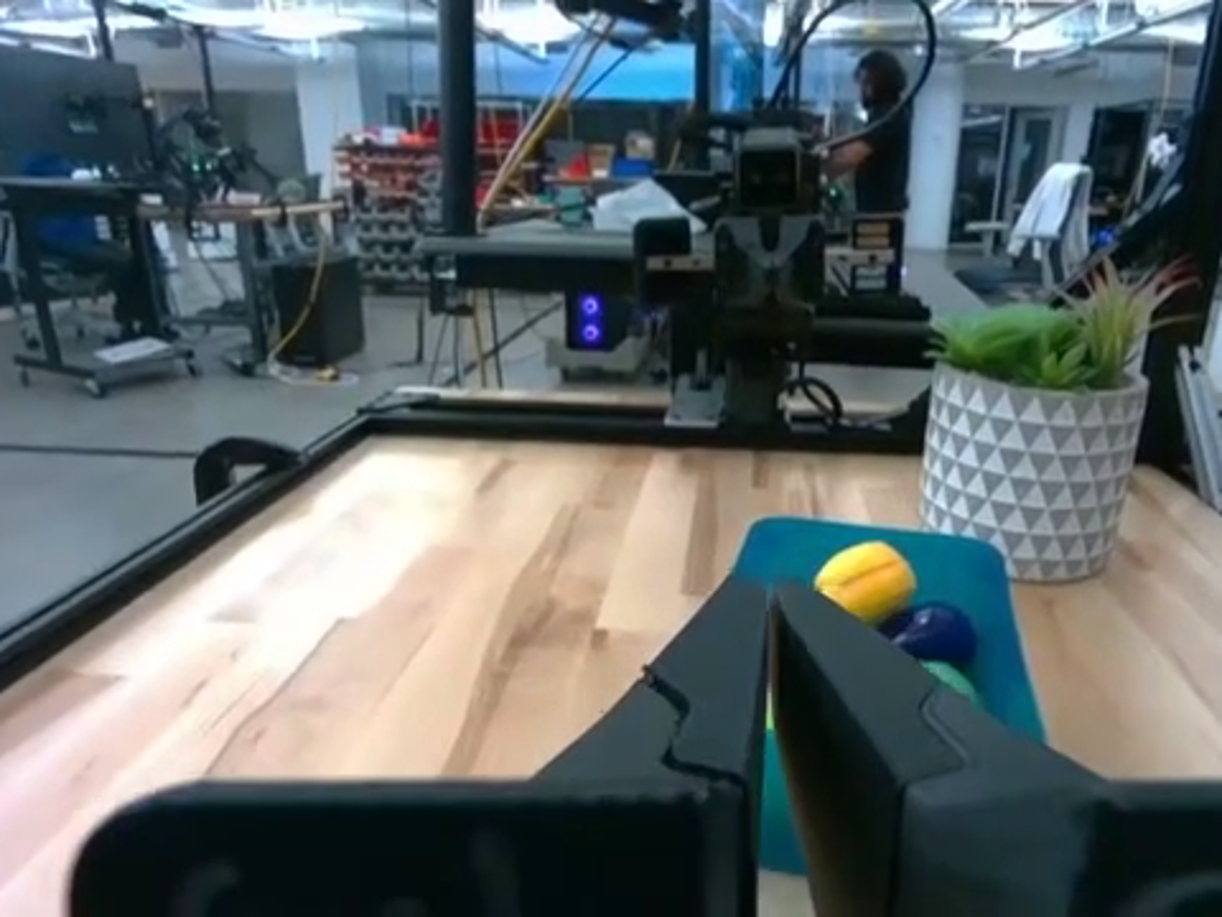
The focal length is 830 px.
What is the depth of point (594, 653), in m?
0.436
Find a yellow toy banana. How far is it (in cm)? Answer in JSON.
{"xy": [869, 582], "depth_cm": 38.9}
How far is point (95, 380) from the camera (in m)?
3.438
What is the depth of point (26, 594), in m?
1.977
